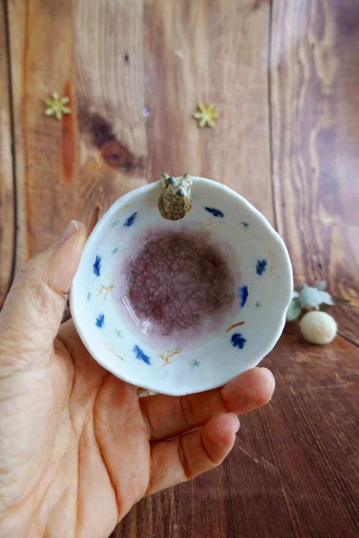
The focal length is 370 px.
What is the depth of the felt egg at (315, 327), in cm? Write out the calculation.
Endpoints: (299, 327), (337, 327)
Physical size ≈ 4.4 cm
Apparent size = 337 - 299 = 38 px
Depth = focal length × physical size / apparent size = 370 × 4.4 / 38 = 42.8 cm
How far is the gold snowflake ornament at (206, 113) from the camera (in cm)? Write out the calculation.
Endpoints: (192, 115), (218, 115)
Physical size ≈ 3.7 cm
Apparent size = 218 - 192 = 26 px
Depth = focal length × physical size / apparent size = 370 × 3.7 / 26 = 52.7 cm
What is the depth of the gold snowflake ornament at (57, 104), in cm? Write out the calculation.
Endpoints: (56, 92), (56, 119)
Physical size ≈ 4.0 cm
Apparent size = 119 - 92 = 27 px
Depth = focal length × physical size / apparent size = 370 × 4.0 / 27 = 54.8 cm
